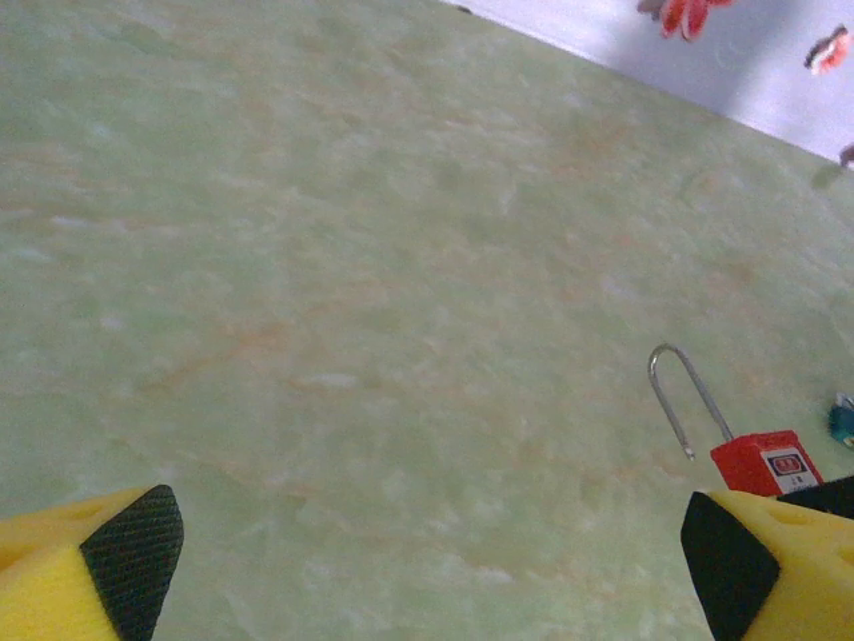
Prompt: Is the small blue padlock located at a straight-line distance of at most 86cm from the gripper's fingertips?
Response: yep

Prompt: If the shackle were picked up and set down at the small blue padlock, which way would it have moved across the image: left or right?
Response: right

